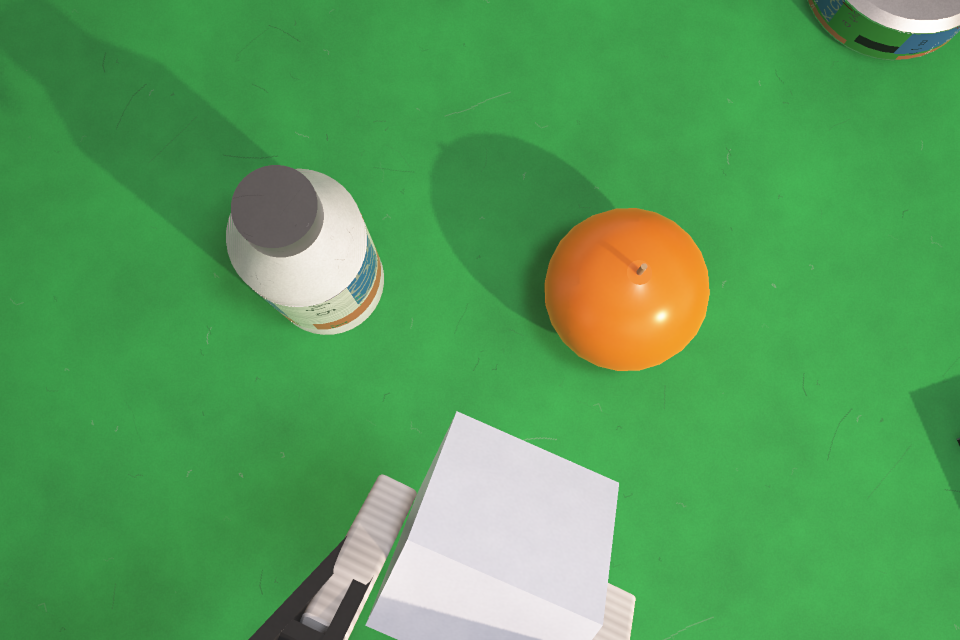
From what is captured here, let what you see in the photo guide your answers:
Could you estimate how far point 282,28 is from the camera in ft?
1.448

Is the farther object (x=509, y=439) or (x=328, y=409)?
(x=328, y=409)

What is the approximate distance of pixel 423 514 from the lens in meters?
0.173

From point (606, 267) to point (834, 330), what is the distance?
0.133m

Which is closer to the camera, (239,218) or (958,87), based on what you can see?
(239,218)

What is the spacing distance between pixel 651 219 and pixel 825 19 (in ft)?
0.520

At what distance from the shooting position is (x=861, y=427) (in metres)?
0.408

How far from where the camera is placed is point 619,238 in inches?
14.12

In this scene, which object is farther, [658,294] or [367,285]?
[367,285]

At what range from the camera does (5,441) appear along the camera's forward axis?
15.92 inches

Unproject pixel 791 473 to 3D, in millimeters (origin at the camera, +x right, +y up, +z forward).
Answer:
(142, -70, 404)

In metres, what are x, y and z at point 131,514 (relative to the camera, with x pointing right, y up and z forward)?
(-0.157, -0.088, 0.399)

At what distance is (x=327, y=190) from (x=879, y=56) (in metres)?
0.284

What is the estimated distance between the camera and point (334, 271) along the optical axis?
0.332 m

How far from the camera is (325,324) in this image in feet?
1.272

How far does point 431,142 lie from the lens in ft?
1.415

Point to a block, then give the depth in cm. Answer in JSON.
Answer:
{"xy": [500, 545], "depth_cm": 17.4}

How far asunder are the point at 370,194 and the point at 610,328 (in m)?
0.141
